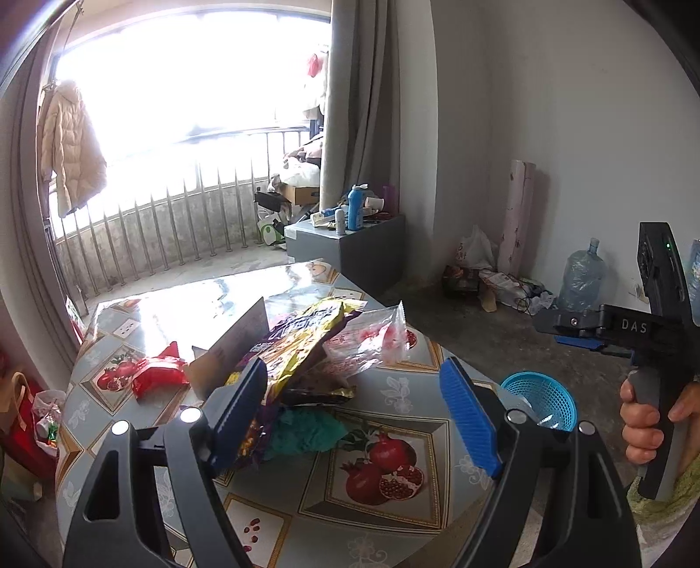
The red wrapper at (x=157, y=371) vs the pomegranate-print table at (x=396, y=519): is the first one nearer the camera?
no
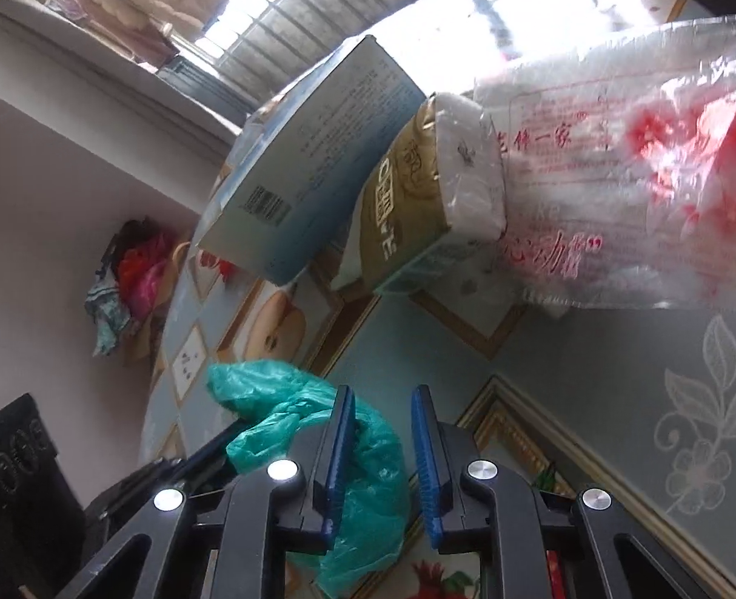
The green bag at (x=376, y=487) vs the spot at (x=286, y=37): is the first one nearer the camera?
yes
